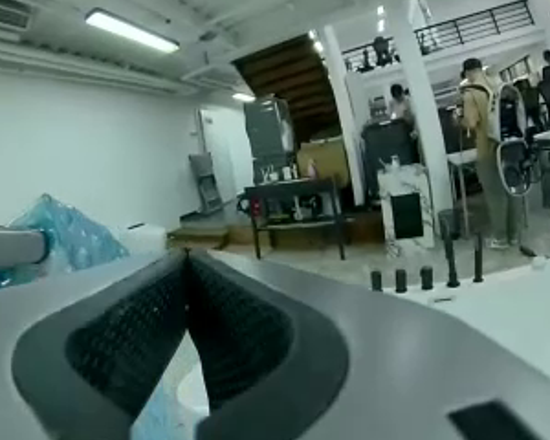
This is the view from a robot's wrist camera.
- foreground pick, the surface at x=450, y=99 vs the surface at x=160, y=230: the surface at x=160, y=230
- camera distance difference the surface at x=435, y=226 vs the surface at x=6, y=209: 1.00 metres
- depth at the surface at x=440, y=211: 3.02 metres
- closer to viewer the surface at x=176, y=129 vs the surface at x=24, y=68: the surface at x=24, y=68
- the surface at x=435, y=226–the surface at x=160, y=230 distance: 3.17 metres
